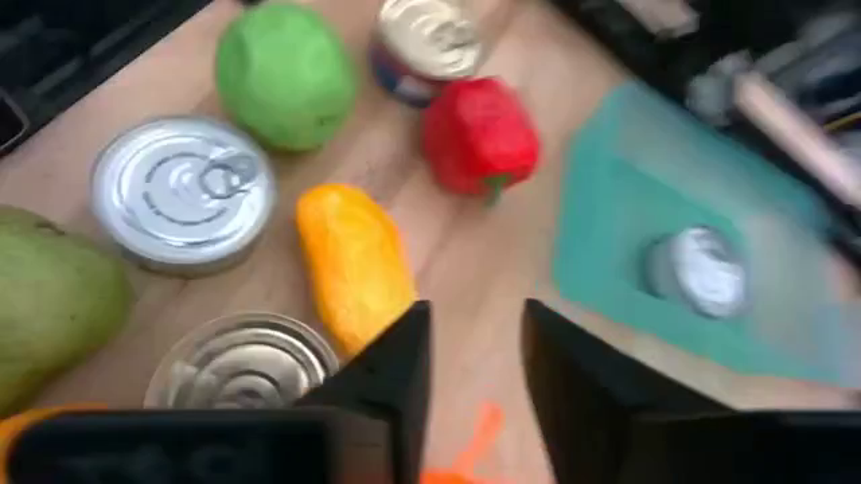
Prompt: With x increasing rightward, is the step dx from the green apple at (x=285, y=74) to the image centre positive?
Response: Yes

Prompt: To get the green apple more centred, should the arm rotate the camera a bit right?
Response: No

